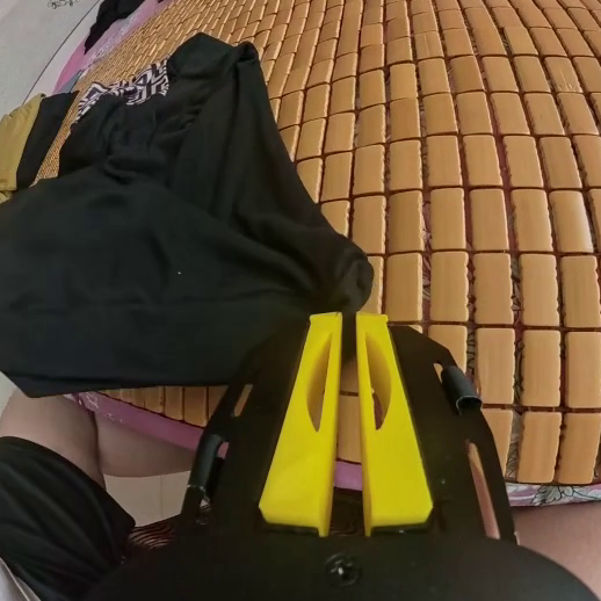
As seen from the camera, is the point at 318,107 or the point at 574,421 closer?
the point at 574,421

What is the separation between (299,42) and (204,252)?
0.869 feet

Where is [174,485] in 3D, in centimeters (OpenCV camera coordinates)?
(-45.5, 62.7, 98.1)

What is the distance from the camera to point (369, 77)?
22.7 cm

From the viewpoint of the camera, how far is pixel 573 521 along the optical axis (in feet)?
0.383

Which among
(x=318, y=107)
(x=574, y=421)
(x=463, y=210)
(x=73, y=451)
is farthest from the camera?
(x=73, y=451)

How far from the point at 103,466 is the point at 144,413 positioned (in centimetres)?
35.0

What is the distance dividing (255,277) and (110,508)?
40.2cm

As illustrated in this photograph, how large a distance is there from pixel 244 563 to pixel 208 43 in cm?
52.4

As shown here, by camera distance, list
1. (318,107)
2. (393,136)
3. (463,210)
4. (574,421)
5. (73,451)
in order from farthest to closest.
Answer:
1. (73,451)
2. (318,107)
3. (393,136)
4. (463,210)
5. (574,421)

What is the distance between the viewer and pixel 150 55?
0.500m

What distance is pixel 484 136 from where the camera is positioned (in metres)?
0.172

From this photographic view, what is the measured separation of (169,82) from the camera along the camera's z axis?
382 mm

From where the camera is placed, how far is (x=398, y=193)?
0.194 metres

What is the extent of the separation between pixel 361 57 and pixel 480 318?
0.801 ft

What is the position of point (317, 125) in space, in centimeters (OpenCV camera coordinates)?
(1.0, -14.1, 24.1)

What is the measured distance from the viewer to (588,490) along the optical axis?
0.388 feet

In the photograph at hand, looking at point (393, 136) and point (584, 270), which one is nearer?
point (584, 270)

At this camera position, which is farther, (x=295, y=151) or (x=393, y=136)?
(x=295, y=151)

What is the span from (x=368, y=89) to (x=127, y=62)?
672mm

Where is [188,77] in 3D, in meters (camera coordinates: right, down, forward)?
(-0.152, -0.284, 0.353)

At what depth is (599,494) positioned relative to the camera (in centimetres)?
11.6

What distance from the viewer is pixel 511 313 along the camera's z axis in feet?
0.481
